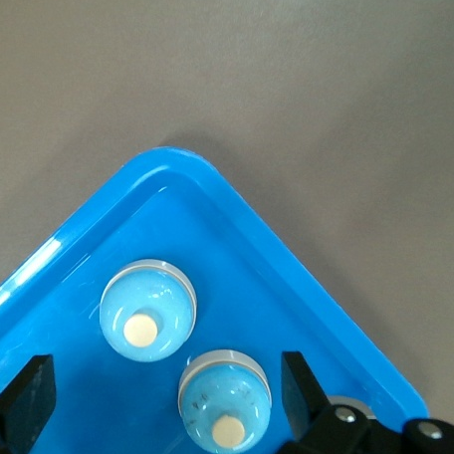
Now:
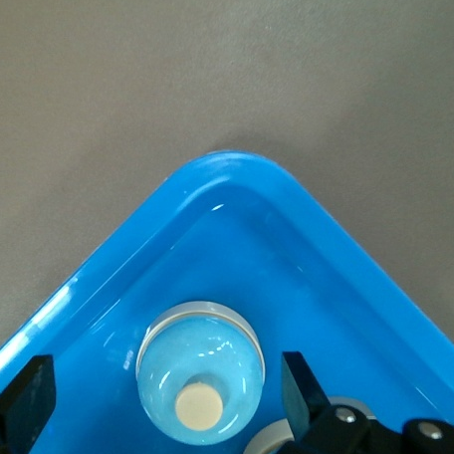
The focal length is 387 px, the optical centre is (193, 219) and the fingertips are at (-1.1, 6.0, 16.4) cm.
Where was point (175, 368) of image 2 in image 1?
[127, 304]
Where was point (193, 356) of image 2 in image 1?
[140, 297]
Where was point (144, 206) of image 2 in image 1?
[106, 185]
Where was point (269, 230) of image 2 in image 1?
[201, 209]
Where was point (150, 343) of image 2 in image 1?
[111, 287]
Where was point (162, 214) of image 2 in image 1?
[119, 192]
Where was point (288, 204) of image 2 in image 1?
[210, 189]
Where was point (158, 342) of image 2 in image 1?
[116, 286]
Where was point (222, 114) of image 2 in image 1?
[171, 117]
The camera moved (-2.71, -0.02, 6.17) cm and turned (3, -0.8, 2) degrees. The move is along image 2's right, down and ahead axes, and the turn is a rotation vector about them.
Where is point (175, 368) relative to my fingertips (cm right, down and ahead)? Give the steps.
Match in image 1: (127, 304)
Lens distortion: small
With the camera's turn undone = (127, 304) rotated by (-3, 0.8, -2) degrees = (135, 327)
Parallax in y = 327 − 368 = -41 px
Pixels from centre = 327 − 219 = 108 px
Depth = (focal length × move down − pixels from centre × move ahead) / parallax = (387 × (-0.02) − 108 × 6.17) / (-41) = (-7.74 − 666.36) / (-41) = -674.1 / (-41) = 16.4 cm
Right of the camera = (x − centre x) × depth / focal length = (175 − 193) × 16.4 / 387 = -0.8 cm
Down from the camera = (y − centre y) × depth / focal length = (368 − 219) × 16.4 / 387 = 6.3 cm
Offset = (right, down, depth) − fingertips = (-0.8, 6.3, 16.4) − (-1.1, 6.0, 16.4) = (0.3, 0.3, 0.0) cm
If I closed now, would that point be between the fingertips? yes
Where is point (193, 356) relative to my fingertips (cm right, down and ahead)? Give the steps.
Match in image 1: (140, 297)
Lens distortion: small
With the camera's turn undone = (140, 297) rotated by (-3, 0.8, -2) degrees = (148, 320)
Parallax in x = 148 − 193 = -45 px
Pixels from centre = 148 − 193 = -45 px
Depth = (focal length × move right − pixels from centre × move ahead) / parallax = (387 × (-2.71) − (-45) × 6.17) / (-45) = (-1048.77 − (-277.65)) / (-45) = -771.12 / (-45) = 17.1 cm
Right of the camera = (x − centre x) × depth / focal length = (193 − 193) × 17.1 / 387 = 0.0 cm
Down from the camera = (y − centre y) × depth / focal length = (356 − 219) × 17.1 / 387 = 6.1 cm
Offset = (right, down, depth) − fingertips = (0.0, 6.1, 17.1) − (-1.1, 6.0, 16.4) = (1.1, 0.1, 0.7) cm
If I closed now, would that point be between the fingertips? maybe
